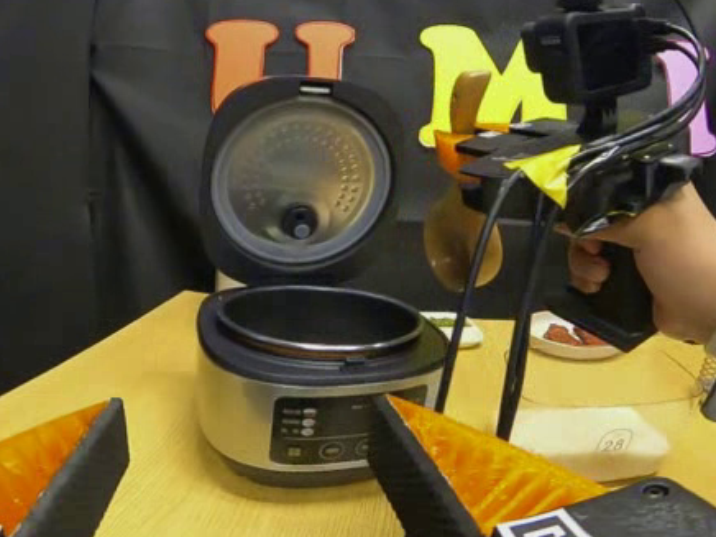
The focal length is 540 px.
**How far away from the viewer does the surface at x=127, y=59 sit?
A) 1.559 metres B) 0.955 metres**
B

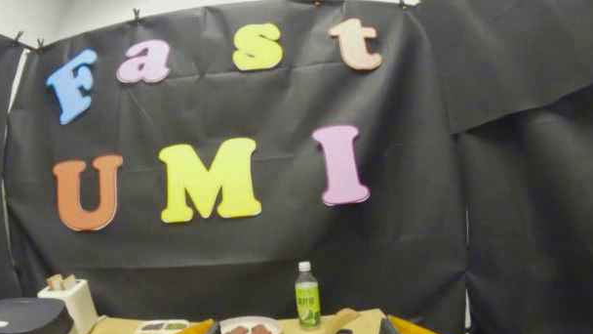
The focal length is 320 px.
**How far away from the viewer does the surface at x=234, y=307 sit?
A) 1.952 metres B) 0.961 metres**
B

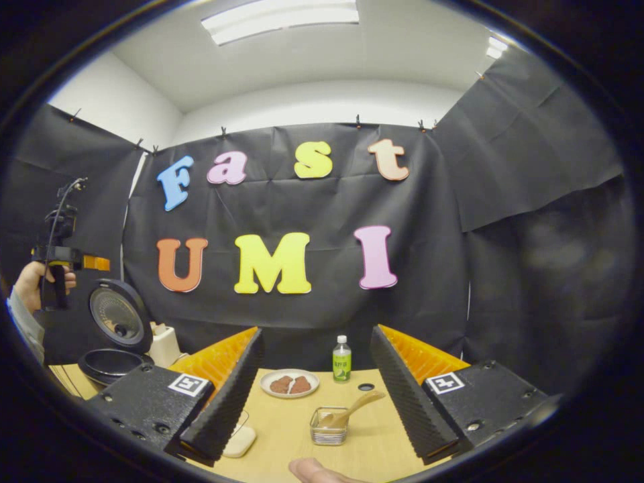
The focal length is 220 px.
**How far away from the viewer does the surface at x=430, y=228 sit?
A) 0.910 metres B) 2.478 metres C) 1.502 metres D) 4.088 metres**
A

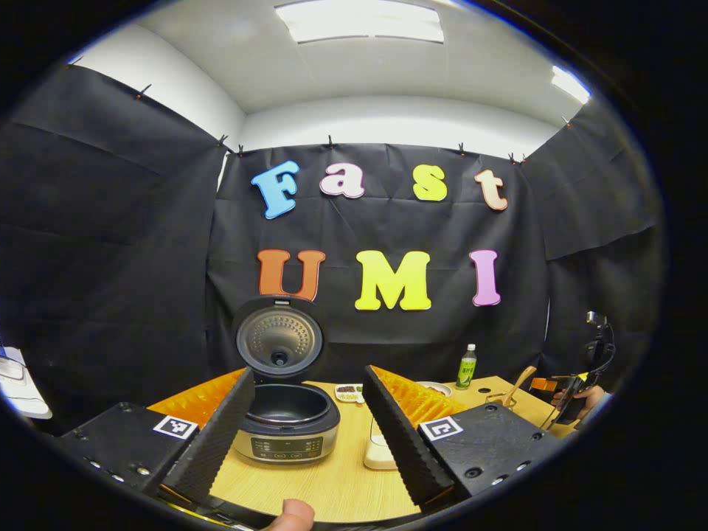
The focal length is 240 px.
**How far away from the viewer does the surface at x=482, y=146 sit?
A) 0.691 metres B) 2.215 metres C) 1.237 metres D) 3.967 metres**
C

